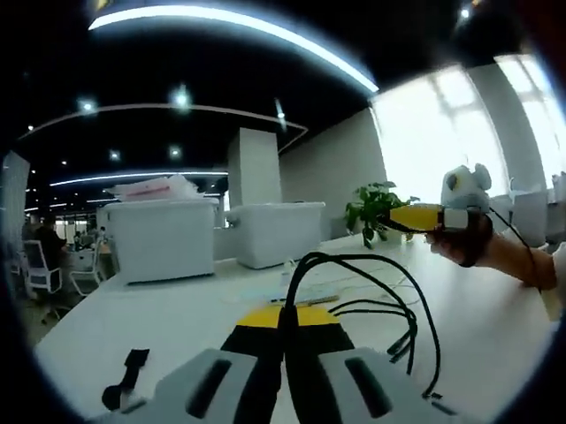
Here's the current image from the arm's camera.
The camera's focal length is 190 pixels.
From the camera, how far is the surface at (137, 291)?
397 millimeters

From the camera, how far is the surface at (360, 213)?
912 millimeters

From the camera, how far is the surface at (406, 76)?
1814 millimeters

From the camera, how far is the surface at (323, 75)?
2146 millimeters

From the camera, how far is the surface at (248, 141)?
3052 millimeters

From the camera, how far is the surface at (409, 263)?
481 millimeters

